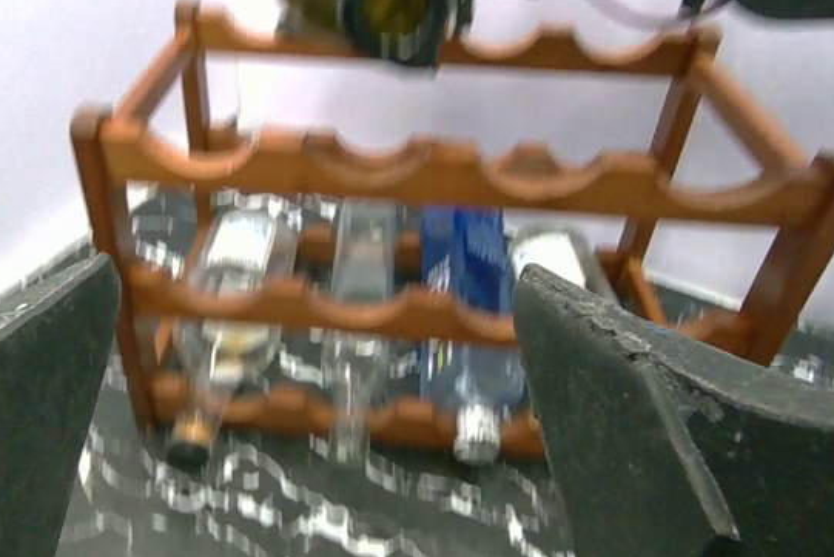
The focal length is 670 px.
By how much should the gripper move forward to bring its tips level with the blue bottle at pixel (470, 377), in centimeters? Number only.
13

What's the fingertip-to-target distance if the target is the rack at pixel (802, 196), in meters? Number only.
0.33

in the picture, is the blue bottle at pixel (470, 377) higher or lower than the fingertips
lower

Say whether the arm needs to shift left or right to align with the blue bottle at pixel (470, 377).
right

